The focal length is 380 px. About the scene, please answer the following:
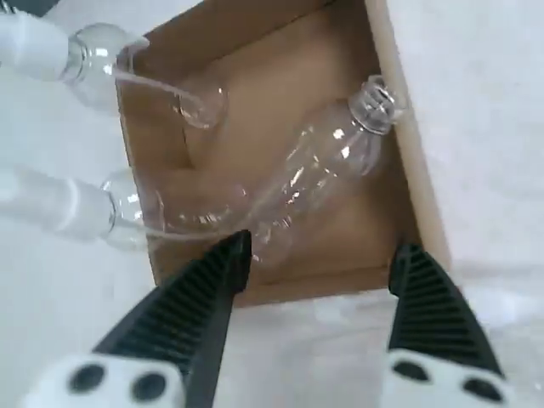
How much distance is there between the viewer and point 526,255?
0.606ft

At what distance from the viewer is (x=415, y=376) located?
7.4 cm

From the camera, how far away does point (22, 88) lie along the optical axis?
40.0 centimetres

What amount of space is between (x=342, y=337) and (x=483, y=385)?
0.17 meters

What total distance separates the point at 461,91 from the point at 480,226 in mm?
70

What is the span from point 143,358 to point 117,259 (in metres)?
0.29

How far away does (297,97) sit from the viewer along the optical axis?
0.26m

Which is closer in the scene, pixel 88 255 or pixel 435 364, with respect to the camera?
pixel 435 364

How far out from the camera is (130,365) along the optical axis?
0.08m

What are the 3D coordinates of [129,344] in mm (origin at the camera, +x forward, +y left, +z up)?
(83, 32, -30)

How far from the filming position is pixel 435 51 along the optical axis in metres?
0.21

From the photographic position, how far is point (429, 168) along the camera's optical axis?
0.20 m

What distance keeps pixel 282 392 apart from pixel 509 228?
0.552ft

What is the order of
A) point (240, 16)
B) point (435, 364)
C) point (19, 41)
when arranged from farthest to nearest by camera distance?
1. point (240, 16)
2. point (19, 41)
3. point (435, 364)

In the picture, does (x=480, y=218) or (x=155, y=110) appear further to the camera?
(x=155, y=110)

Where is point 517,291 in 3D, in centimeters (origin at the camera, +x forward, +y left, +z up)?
(18.6, -11.6, -4.2)

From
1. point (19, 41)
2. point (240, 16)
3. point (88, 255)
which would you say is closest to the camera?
point (19, 41)

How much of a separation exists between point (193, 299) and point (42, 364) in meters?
0.38

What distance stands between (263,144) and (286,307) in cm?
11.2

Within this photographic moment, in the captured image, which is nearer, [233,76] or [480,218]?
[480,218]

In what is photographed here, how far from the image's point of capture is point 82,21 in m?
0.36

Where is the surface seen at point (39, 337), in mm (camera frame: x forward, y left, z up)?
(386, 241, -135)

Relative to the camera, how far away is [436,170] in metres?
0.20
